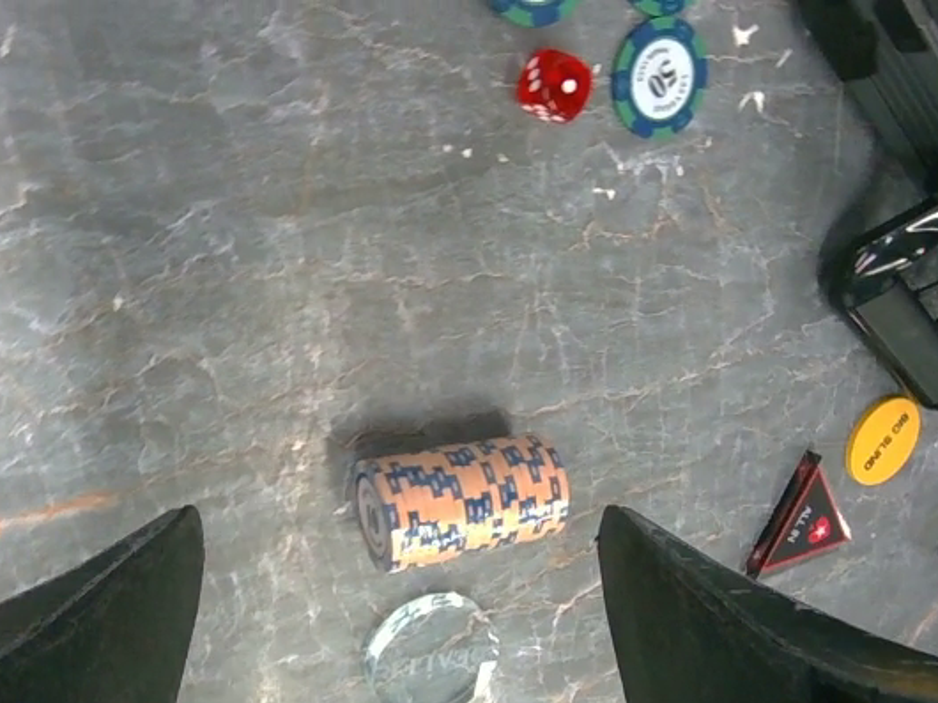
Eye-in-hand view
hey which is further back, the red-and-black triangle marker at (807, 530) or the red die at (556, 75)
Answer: The red-and-black triangle marker.
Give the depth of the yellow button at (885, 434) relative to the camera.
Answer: Roughly 0.386 meters.
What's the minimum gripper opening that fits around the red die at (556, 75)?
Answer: I'd say 0.023 meters.
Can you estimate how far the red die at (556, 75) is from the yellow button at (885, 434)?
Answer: 0.269 meters or so.
